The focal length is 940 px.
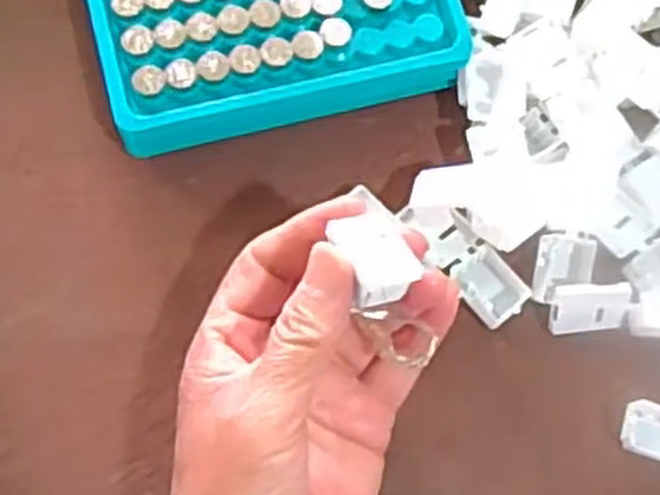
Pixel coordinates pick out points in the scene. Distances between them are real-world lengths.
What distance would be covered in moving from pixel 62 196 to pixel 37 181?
0.038 feet

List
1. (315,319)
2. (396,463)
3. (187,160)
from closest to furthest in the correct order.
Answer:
(315,319) → (396,463) → (187,160)

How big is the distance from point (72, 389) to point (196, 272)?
0.060 meters

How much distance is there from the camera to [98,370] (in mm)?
332

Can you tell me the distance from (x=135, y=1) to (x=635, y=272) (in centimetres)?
20.9

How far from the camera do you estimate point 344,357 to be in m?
0.312

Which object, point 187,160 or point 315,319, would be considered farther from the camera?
point 187,160

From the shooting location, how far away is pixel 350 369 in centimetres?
31.3

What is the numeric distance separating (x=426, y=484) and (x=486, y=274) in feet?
0.259

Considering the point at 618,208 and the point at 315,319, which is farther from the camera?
the point at 618,208

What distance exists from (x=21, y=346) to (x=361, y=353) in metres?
0.122

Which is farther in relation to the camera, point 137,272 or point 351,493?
point 137,272

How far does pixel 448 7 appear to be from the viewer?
0.349m

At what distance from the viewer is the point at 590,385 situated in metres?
0.333

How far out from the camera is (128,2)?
1.138 ft

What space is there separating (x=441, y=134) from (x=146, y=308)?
0.129 metres

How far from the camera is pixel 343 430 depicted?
306 millimetres

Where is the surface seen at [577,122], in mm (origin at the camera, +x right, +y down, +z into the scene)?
(92, -47, 348)

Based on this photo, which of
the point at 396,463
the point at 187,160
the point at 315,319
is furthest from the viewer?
the point at 187,160

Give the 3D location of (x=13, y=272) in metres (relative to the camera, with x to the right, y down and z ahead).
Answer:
(-0.114, 0.009, 0.340)

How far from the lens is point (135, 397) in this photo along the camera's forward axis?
330mm

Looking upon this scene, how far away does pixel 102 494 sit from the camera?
319mm

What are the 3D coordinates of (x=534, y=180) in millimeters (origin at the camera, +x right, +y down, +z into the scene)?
(75, -25, 342)
